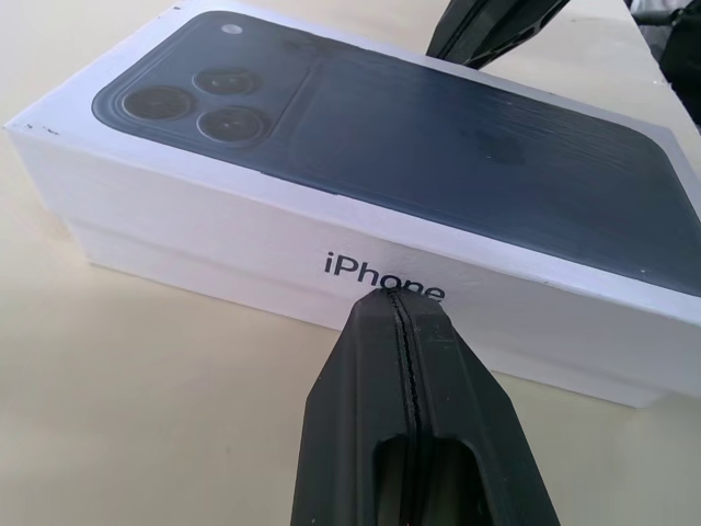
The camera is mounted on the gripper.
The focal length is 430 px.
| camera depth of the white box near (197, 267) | 11.3 centimetres |
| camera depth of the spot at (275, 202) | 8.8 centimetres |
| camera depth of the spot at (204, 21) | 13.6 centimetres |
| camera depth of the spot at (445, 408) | 6.1 centimetres |
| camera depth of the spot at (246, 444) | 10.3 centimetres |
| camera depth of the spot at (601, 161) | 12.7 centimetres |
